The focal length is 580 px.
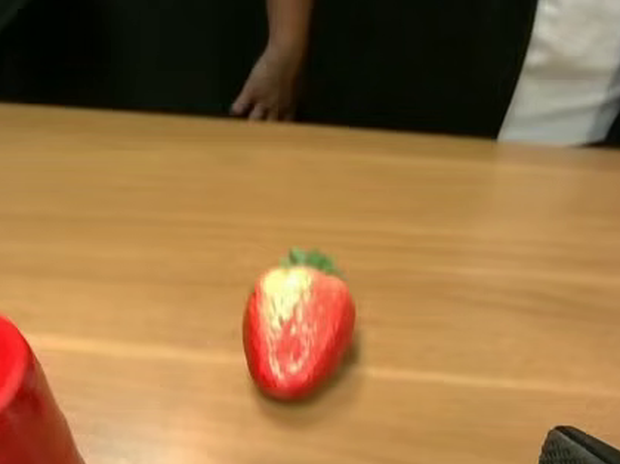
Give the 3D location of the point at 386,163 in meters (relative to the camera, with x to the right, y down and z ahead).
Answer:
(0.070, -0.063, 0.553)

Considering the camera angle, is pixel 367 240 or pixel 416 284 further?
pixel 367 240

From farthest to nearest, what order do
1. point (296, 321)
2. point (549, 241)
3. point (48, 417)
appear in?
point (549, 241)
point (296, 321)
point (48, 417)

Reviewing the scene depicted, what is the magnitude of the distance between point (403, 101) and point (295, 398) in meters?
0.47

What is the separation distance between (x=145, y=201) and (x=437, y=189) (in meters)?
0.25

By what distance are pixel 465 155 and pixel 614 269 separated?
0.19 m

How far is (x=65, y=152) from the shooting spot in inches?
20.34

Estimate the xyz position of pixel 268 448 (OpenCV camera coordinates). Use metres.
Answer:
(-0.020, 0.105, 0.272)

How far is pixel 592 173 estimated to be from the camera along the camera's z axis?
0.57 m

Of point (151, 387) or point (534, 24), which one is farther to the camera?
point (534, 24)

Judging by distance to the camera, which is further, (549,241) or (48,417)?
(549,241)

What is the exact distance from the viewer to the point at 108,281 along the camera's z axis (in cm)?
36.8

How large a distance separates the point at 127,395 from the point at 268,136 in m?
0.35

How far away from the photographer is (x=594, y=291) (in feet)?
1.34

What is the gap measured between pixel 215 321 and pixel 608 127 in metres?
0.53

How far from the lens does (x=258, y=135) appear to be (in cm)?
58.7

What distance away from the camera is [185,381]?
0.30 m

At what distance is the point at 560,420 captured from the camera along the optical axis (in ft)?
1.01

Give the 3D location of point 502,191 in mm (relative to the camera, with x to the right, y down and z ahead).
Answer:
(167, -35, 524)

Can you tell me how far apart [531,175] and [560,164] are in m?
0.04

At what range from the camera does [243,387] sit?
30.3 cm

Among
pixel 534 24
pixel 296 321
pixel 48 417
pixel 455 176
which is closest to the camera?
pixel 48 417

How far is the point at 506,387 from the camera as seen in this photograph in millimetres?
323
